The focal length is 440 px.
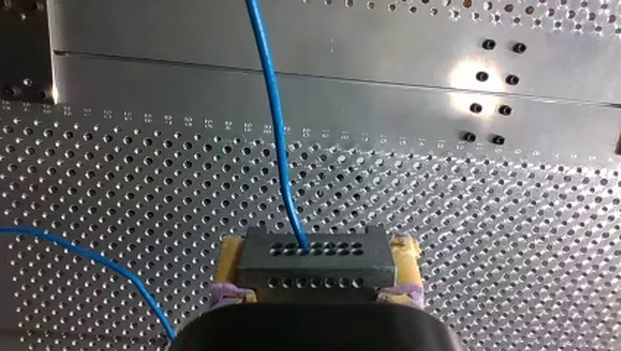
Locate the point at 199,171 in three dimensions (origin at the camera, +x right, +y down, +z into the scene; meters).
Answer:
(-0.118, -0.017, 0.461)

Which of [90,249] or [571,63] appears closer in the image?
[571,63]

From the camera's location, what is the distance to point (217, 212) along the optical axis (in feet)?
1.571

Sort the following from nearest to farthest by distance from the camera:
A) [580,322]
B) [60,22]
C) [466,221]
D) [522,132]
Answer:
[60,22] → [522,132] → [466,221] → [580,322]

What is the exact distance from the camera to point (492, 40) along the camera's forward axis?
1.385ft

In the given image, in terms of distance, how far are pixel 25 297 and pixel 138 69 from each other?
0.974 ft

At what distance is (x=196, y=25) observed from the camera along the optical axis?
1.371 feet

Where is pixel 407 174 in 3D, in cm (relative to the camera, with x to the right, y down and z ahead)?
(10.1, -1.4, 46.5)

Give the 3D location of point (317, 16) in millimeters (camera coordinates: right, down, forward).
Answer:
(4, -161, 417)

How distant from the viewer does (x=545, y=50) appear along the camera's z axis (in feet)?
1.404

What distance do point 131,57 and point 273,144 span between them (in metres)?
0.159

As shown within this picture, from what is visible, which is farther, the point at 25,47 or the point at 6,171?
the point at 6,171

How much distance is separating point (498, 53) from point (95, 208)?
1.444 feet

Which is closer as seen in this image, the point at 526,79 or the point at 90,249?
the point at 526,79

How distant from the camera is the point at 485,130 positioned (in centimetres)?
45.1

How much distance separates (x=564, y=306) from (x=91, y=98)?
1.853 feet

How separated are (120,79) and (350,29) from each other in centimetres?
22.8

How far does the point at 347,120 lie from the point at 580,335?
1.263ft

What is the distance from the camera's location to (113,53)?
0.425 metres

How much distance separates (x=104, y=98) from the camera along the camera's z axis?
0.438 meters

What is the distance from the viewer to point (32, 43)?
1.366ft

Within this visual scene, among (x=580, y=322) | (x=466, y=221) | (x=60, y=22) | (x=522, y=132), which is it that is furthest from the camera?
(x=580, y=322)

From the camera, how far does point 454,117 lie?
44.7 centimetres
